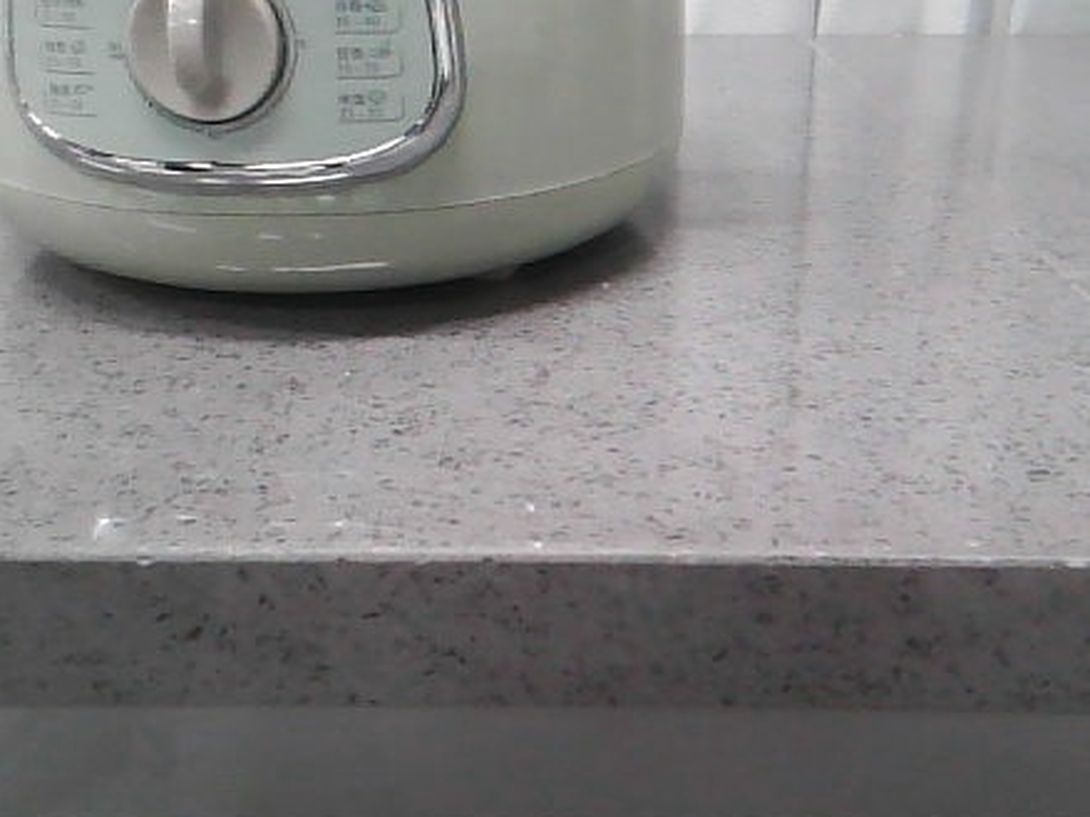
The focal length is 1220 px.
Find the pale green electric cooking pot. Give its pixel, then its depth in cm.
(194, 63), 29.6 cm
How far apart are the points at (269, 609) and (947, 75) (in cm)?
72.8
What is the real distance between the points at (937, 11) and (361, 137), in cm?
63.9
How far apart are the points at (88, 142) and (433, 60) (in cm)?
9.5
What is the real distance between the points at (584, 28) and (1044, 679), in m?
0.209
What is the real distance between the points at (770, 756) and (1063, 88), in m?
0.686
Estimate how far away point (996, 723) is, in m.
0.291
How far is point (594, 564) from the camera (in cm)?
25.1
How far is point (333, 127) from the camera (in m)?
0.316
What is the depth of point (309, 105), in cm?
31.3
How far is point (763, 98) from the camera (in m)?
0.845
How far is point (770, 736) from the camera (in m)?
0.293
